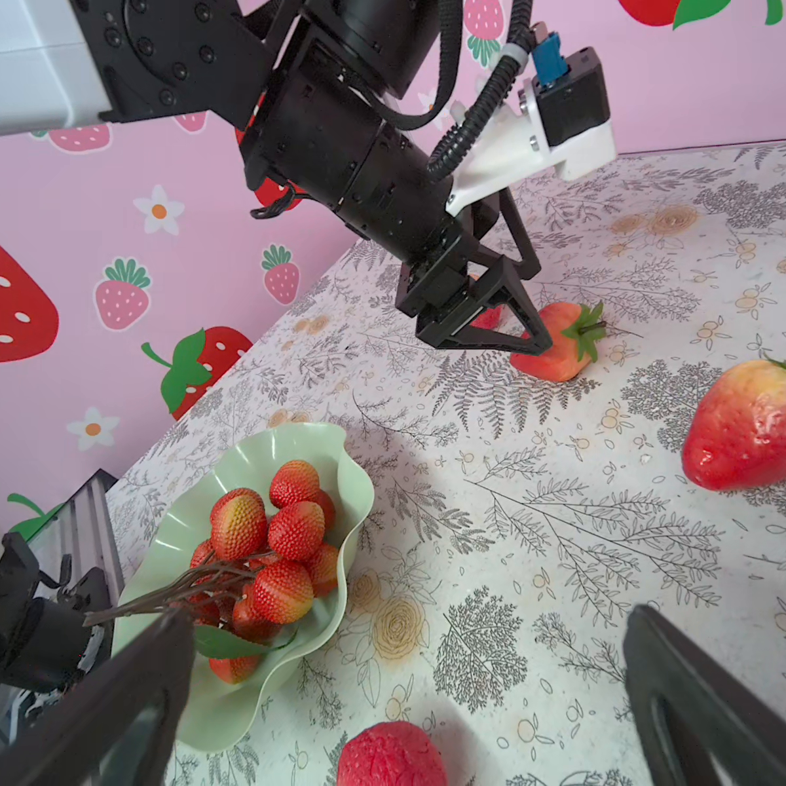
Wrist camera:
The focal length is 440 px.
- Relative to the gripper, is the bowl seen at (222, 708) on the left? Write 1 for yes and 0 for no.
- 1
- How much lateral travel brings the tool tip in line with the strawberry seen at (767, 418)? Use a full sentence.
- The lateral move that lines the hand up with the strawberry seen at (767, 418) is 186 mm to the right.
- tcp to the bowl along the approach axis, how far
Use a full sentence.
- To be level with the bowl, the gripper must still advance 102 mm.
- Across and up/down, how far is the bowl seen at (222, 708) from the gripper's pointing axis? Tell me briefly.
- You'd move 117 mm to the left and 212 mm down.
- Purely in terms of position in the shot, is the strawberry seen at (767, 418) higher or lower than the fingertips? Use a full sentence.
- The strawberry seen at (767, 418) is higher in the shot.
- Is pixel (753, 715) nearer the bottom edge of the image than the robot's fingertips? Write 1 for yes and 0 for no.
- 1.
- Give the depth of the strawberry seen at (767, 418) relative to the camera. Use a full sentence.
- The distance from the camera to the strawberry seen at (767, 418) is 225 mm.
